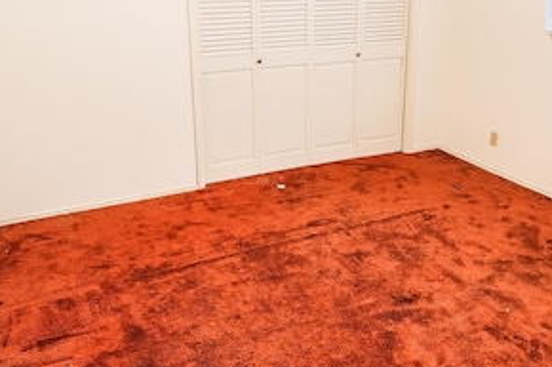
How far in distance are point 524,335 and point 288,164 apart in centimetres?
208

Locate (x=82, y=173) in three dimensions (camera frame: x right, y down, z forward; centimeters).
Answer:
(-125, -9, 317)

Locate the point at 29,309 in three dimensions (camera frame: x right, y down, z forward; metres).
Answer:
(-1.14, 0.56, 2.36)

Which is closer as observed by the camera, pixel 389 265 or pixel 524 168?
pixel 389 265

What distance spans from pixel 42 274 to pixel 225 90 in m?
1.63

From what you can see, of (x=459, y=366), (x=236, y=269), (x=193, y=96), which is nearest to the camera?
(x=459, y=366)

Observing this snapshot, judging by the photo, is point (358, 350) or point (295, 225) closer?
point (358, 350)

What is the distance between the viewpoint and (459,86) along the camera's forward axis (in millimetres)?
3990

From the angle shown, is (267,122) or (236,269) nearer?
(236,269)

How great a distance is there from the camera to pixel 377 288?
250cm

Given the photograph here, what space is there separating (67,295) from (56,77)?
51.0 inches

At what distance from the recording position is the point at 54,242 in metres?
2.89

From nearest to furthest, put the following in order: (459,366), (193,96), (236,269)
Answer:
1. (459,366)
2. (236,269)
3. (193,96)

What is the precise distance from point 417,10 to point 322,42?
0.87 m

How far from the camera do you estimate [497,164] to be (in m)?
3.81

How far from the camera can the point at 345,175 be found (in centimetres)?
378

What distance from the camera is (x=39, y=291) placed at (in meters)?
2.48

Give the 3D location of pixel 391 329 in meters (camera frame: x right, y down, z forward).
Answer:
(0.50, 0.61, 2.23)

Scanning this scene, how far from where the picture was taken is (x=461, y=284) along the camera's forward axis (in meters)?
2.53

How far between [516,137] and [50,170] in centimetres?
322

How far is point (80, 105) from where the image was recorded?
9.87ft

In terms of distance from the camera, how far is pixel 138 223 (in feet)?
10.2

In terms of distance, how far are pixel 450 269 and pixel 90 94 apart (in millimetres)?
2326
